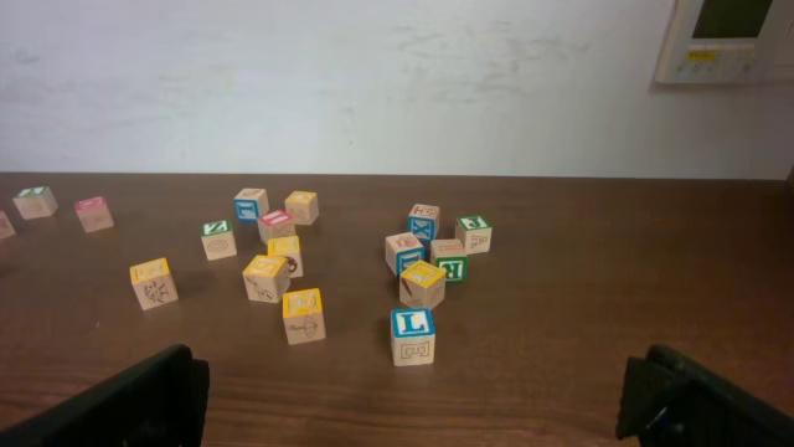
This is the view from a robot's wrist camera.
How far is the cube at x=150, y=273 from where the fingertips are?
0.35 meters.
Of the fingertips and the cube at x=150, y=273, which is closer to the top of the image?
The cube at x=150, y=273.
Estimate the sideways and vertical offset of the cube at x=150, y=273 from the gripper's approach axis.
0.23 meters left, 0.12 meters down.
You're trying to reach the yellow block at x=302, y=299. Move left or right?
Left.
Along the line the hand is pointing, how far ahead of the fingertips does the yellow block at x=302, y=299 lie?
0.20 meters.
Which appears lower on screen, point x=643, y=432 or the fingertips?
Point x=643, y=432.
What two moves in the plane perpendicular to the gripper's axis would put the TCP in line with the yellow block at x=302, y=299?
0.08 meters left, 0.12 meters down.
